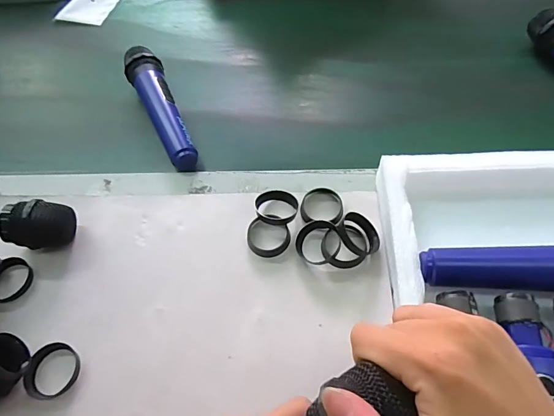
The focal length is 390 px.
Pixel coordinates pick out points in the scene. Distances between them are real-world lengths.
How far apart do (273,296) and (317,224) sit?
0.082 m

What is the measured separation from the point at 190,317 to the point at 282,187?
163 mm

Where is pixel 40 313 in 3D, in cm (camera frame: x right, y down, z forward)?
(-22.2, 9.9, 36.4)

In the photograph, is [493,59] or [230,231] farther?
[493,59]

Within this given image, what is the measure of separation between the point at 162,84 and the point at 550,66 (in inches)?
19.79

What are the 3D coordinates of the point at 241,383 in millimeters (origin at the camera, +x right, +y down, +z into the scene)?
(-30, 150, 330)

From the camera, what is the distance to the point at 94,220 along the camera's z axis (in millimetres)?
411

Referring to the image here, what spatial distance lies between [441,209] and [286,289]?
0.164 metres

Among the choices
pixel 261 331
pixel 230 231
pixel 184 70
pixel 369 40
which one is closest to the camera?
pixel 261 331

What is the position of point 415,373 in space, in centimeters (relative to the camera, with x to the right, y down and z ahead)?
(6.6, 7.9, 18.4)

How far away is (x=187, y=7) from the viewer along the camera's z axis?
0.646 metres

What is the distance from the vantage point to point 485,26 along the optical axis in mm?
558

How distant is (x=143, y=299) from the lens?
362 millimetres

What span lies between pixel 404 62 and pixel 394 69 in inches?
0.74

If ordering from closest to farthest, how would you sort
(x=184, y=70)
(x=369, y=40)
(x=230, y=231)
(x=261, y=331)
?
(x=261, y=331) → (x=230, y=231) → (x=184, y=70) → (x=369, y=40)

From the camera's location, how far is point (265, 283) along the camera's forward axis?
0.362 m

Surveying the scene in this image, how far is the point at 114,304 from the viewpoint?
362mm

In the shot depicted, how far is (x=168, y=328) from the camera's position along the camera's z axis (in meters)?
0.346

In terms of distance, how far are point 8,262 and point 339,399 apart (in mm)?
368

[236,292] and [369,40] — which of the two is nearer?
[236,292]

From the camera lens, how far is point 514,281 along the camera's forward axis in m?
0.313

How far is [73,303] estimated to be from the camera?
366mm

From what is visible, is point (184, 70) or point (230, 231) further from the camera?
point (184, 70)
